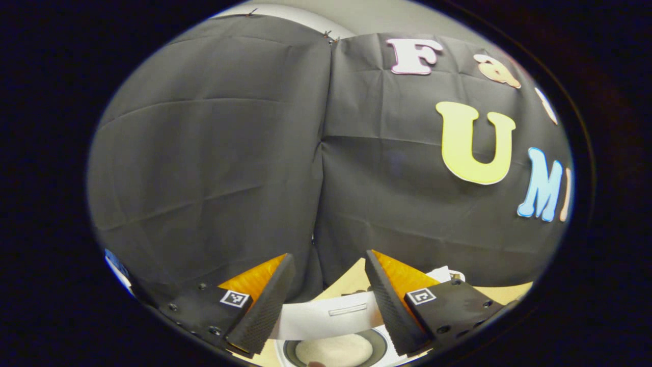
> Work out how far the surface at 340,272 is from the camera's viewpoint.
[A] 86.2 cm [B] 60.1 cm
A
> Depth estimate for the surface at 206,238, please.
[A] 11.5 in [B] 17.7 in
B
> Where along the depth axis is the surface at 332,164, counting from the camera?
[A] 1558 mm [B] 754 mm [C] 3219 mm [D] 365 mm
B
